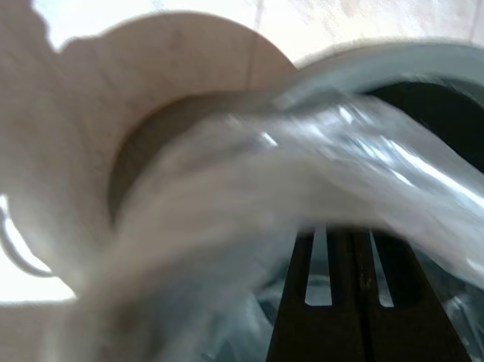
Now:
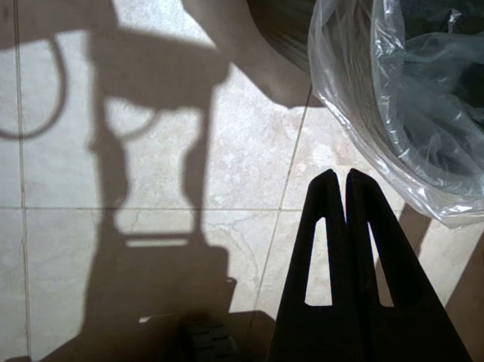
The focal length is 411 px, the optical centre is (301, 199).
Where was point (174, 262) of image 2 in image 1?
out of view
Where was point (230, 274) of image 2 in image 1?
out of view
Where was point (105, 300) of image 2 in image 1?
out of view
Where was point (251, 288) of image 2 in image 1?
out of view
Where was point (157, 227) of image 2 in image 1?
out of view
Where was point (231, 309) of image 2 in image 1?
out of view
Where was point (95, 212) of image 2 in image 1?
out of view
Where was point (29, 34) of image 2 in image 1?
out of view
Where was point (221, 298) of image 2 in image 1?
out of view
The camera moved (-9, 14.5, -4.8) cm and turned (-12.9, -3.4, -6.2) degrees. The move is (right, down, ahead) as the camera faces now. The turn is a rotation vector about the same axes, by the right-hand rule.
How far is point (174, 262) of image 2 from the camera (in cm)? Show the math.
In image 1: out of view, so can't triangulate
Depth by eye ≈ 56.1 cm
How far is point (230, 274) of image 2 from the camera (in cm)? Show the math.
In image 1: out of view, so can't triangulate
Depth by eye ≈ 61.3 cm
